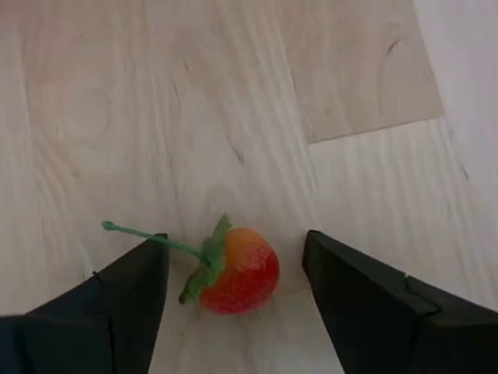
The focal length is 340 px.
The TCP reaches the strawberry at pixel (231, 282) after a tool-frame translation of 0.1 inches left, 0.1 inches down and 0.6 inches back.
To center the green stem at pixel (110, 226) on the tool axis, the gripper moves 1.6 inches left and 0.3 inches up.
